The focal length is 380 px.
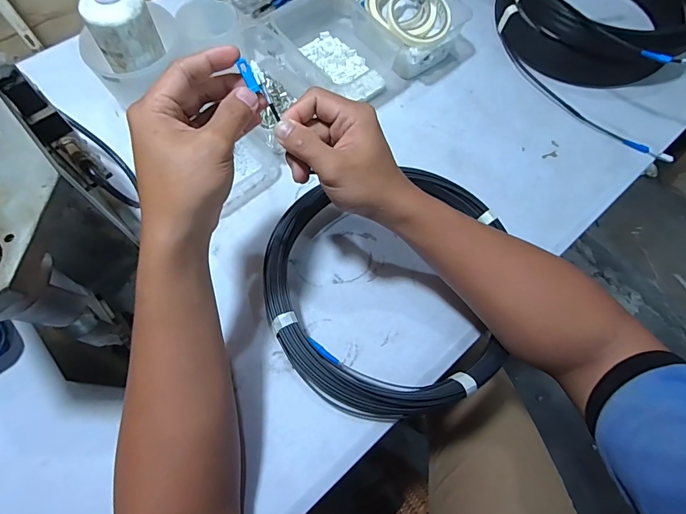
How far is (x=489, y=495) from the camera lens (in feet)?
1.573

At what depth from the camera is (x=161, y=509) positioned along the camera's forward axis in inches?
10.78

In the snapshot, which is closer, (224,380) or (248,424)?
(224,380)

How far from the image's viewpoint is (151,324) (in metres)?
0.270

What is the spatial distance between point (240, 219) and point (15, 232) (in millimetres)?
272

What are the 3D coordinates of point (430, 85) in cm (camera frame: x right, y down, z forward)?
(13.3, -26.1, 58.3)

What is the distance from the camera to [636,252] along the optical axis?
124.4 centimetres

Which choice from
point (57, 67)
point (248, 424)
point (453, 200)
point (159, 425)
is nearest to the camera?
point (159, 425)

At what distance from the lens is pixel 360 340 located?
425 mm

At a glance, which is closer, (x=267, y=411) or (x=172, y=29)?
(x=267, y=411)

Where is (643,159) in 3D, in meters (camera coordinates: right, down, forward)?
(0.406, -0.132, 0.519)

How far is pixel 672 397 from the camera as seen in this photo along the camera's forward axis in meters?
0.278

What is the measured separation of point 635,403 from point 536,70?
49.6 cm

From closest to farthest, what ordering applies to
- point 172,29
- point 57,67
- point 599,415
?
point 599,415
point 172,29
point 57,67

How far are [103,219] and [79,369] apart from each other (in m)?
0.163

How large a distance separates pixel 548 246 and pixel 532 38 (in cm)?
32.0

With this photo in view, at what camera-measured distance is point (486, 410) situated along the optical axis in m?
0.531

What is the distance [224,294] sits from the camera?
450mm

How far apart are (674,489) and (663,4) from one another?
713mm

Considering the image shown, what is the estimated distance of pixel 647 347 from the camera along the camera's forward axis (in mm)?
323

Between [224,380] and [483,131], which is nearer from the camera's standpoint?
[224,380]

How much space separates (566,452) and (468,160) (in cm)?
41.5

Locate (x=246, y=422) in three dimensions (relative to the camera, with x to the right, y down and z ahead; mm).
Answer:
(-98, 168, 390)
